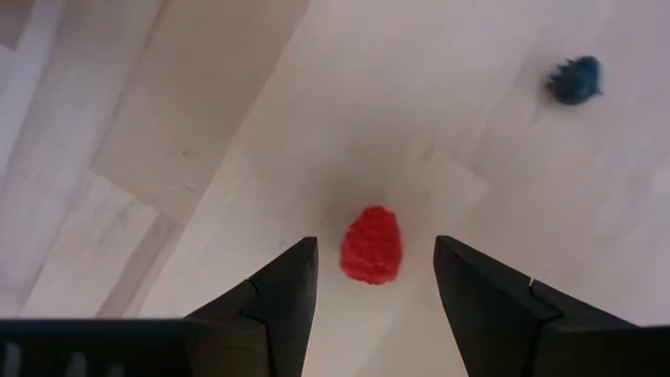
[request] In top-left-origin pixel coordinates, would checking whether the y of the dark berry is below the y of the red raspberry numerically return true?
[reply] Yes
[request] If the wrist camera were rolled a full turn about its viewing axis before the shot, which side of the dark berry would the red raspberry appear on, right or left?
[reply] Left
[request] Suppose someone nudged the dark berry closer to the gripper. In the camera's view, would it shift left or right?
[reply] Left
